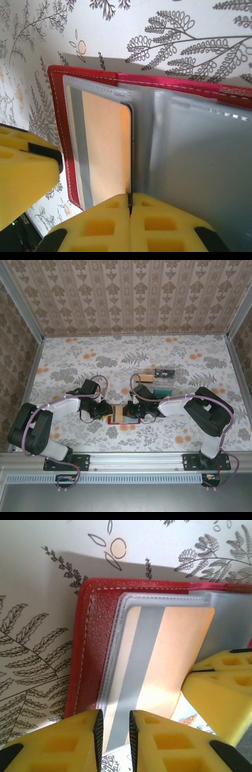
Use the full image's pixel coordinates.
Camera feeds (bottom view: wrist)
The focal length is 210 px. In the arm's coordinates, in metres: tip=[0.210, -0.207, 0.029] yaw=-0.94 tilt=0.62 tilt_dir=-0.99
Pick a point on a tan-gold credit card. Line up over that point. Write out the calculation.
Tan-gold credit card: pixel (170, 652)
Spot straight below the gripper: (105, 707)
Gap right in the image ≈ 0.036 m
Gap up in the image ≈ 0.019 m
Image right, in the arm's axes = (cos(yaw), sin(yaw)) = (cos(-0.94), sin(-0.94)) = (0.590, -0.808)
Image up, in the arm's axes = (-sin(yaw), cos(yaw)) = (0.808, 0.590)
Move = gap right · image right + gap up · image up = 0.036 · (0.590, -0.808) + 0.019 · (0.808, 0.590) = (0.037, -0.018) m
Goal = tip + move = (0.210, -0.207) + (0.037, -0.018) = (0.247, -0.225) m
Distance to move = √(0.037² + (-0.018)²) = 0.041 m
Lined up before moving (within 0.02 m)? 0.041 ≥ 0.02, so no
